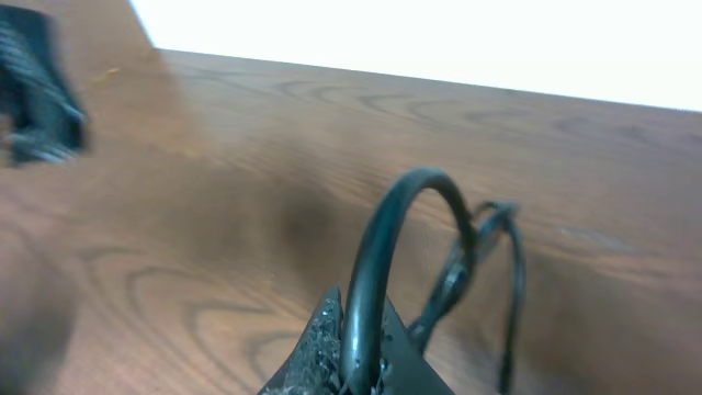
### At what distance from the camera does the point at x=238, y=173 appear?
580 millimeters

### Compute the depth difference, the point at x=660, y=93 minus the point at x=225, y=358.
163 millimeters

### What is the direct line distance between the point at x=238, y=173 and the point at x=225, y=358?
296 millimeters

